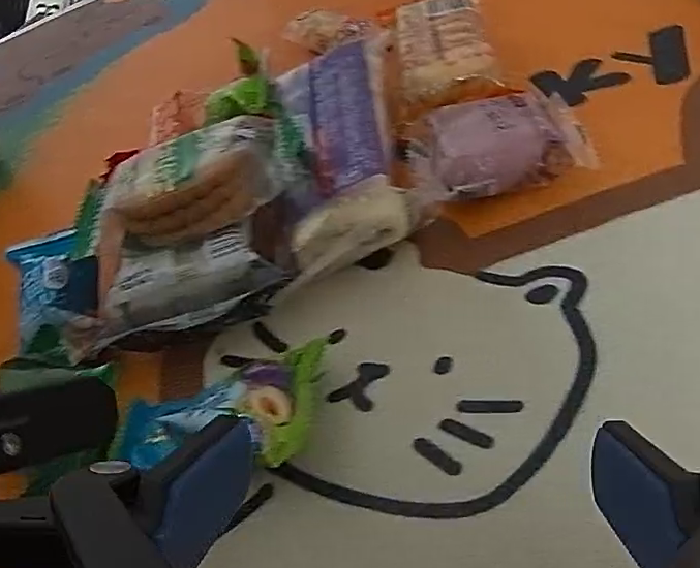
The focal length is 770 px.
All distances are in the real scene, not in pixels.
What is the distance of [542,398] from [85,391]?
0.397 feet

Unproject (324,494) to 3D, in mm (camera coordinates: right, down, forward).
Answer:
(-7, 57, 204)

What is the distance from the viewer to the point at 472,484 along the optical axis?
19.2 centimetres

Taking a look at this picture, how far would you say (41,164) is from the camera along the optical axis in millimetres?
405

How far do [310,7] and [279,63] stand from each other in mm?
66

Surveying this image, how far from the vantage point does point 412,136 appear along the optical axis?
10.82 inches

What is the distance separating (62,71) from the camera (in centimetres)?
50.4

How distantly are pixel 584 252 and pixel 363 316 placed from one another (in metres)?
0.073

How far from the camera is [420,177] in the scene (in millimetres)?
254

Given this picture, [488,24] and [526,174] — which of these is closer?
[526,174]

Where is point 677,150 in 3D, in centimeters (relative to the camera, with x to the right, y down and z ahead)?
(11.7, -4.8, 25.6)

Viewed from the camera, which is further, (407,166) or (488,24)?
(488,24)

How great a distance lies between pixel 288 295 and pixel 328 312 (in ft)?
0.061

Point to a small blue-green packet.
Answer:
[242,409]

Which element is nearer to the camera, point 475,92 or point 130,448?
point 130,448

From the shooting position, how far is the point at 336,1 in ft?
1.438

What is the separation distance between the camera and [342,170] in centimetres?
25.1

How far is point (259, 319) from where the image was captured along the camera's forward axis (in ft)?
0.854
